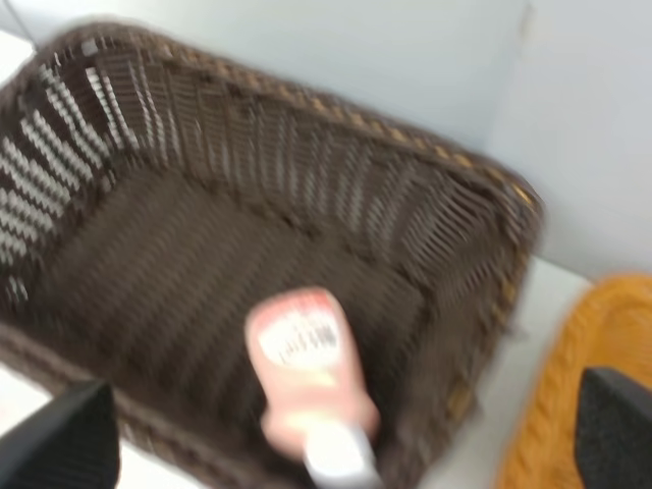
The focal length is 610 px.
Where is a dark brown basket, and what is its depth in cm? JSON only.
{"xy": [205, 164], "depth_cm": 41.4}
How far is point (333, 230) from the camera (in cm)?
40.0
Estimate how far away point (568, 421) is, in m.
0.28
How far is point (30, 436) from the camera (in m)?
0.09
